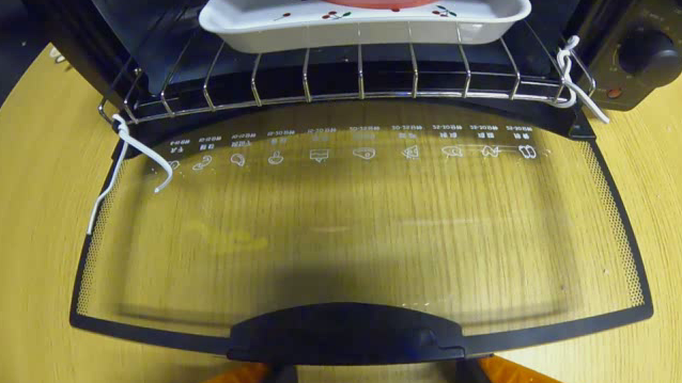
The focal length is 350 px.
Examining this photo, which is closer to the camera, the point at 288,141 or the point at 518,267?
the point at 518,267

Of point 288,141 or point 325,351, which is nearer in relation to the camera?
point 325,351

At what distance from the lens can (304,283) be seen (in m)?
0.165

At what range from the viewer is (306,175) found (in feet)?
0.636

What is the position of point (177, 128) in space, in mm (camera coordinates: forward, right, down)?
(195, -100, -45)

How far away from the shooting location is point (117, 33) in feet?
0.476

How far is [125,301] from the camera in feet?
0.553

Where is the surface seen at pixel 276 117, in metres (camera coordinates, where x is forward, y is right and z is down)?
(0.214, -0.041, -0.053)

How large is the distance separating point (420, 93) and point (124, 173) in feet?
0.651

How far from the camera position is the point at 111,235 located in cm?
19.0

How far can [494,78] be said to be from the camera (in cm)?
15.6

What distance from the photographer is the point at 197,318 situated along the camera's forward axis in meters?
0.161

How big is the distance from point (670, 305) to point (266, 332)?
23.3cm

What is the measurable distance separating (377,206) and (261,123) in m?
0.096

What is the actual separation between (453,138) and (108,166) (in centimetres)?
24.2

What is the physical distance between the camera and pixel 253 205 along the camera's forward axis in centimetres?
18.9

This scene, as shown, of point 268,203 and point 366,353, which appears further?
point 268,203
